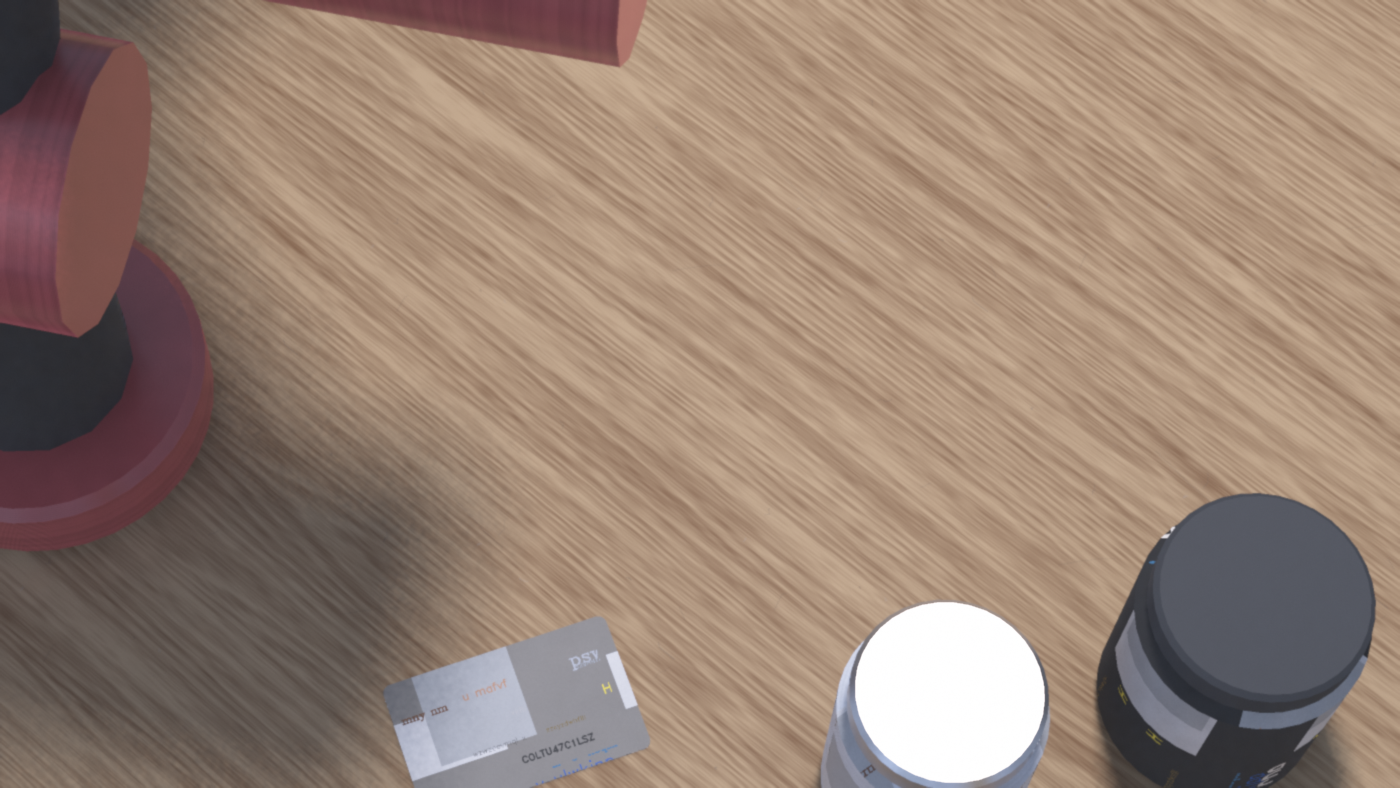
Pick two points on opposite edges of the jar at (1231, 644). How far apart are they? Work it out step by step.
Actual span ≈ 7.9 cm
Edges: (1130, 594), (1342, 700)
Span in pixels = √((1342 − 1130)² + (700 − 594)²) = 237 px
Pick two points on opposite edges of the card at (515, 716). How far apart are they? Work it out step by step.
Actual span ≈ 8.5 cm
Edges: (404, 754), (627, 680)
Span in pixels = √((627 − 404)² + (754 − 680)²) = 235 px
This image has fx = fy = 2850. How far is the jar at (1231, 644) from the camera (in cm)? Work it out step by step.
Depth = focal length × actual span ÷ span in pixels = 2850 × 7.9 ÷ 237 = 95.0 cm
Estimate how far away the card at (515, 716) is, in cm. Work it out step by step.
Depth = focal length × actual span ÷ span in pixels = 2850 × 8.5 ÷ 235 = 103.1 cm
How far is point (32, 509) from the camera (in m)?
1.03
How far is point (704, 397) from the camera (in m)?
1.10
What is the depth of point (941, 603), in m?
0.96
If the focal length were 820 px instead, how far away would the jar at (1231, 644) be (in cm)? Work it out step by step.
Depth = focal length × actual span ÷ span in pixels = 820 × 7.9 ÷ 237 = 27.3 cm
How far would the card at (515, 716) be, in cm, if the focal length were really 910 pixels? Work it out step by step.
Depth = focal length × actual span ÷ span in pixels = 910 × 8.5 ÷ 235 = 32.9 cm
